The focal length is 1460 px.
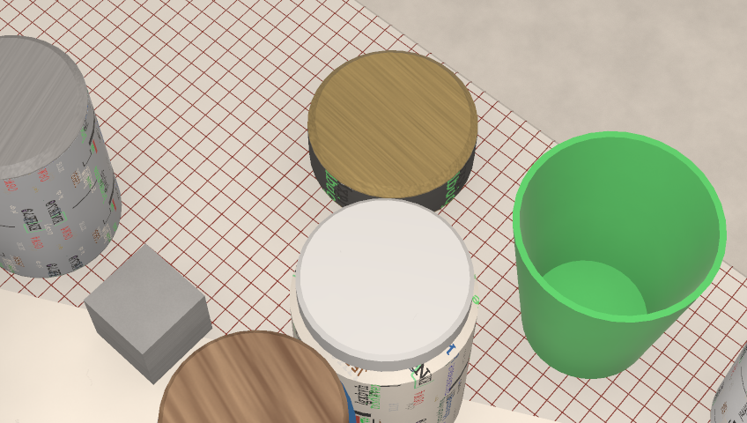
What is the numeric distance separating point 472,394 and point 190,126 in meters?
0.205

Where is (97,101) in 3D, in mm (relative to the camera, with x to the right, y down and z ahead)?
(-145, -58, 768)

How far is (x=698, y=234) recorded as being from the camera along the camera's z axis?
645 mm

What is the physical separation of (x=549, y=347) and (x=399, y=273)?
0.124 meters

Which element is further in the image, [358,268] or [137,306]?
[137,306]

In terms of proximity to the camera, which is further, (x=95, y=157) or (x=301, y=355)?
(x=95, y=157)

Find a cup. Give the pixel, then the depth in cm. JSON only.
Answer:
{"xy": [611, 248], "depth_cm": 71.1}

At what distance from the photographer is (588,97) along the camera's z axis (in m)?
1.616

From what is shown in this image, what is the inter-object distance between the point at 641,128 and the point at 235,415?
1.120 m

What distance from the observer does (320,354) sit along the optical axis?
55.9 centimetres

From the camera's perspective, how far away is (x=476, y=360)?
0.703m

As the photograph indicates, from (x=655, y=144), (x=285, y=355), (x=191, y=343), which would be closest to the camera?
(x=285, y=355)

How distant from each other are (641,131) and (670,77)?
0.079 m

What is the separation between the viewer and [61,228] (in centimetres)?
67.9

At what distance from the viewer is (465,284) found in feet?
1.902

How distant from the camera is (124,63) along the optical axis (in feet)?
2.555

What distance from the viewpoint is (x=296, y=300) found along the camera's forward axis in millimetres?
595

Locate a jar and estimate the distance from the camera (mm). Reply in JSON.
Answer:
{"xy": [389, 308], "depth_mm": 575}

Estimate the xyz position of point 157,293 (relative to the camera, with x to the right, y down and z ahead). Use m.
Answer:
(-0.100, 0.038, 0.675)
